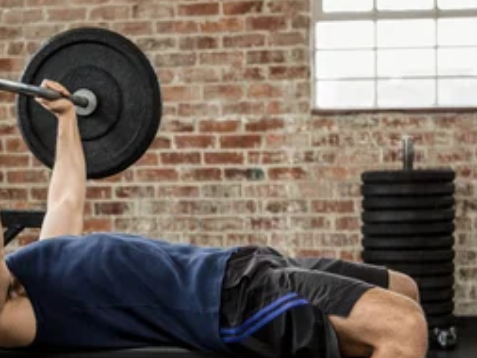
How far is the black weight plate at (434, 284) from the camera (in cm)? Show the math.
Edges: (417, 285), (453, 279)
Physical span ≈ 16.0 cm
Apparent span = sqrt((453 - 417)^2 + (285 - 279)^2) = 36 px
Focal length ≈ 1190 px
Depth = focal length * physical span / apparent span = 1190 * 16.0 / 36 = 528.9 cm
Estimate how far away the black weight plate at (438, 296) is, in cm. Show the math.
Edges: (418, 293), (454, 296)
Physical span ≈ 15.5 cm
Apparent span = sqrt((454 - 418)^2 + (296 - 293)^2) = 36 px
Depth = focal length * physical span / apparent span = 1190 * 15.5 / 36 = 512.4 cm
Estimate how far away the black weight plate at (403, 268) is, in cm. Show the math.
Edges: (365, 263), (454, 266)
Physical span ≈ 38.6 cm
Apparent span = sqrt((454 - 365)^2 + (266 - 263)^2) = 89 px
Depth = focal length * physical span / apparent span = 1190 * 38.6 / 89 = 516.1 cm
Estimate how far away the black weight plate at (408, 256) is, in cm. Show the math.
Edges: (361, 257), (454, 256)
Physical span ≈ 40.1 cm
Apparent span = sqrt((454 - 361)^2 + (257 - 256)^2) = 93 px
Depth = focal length * physical span / apparent span = 1190 * 40.1 / 93 = 513.1 cm
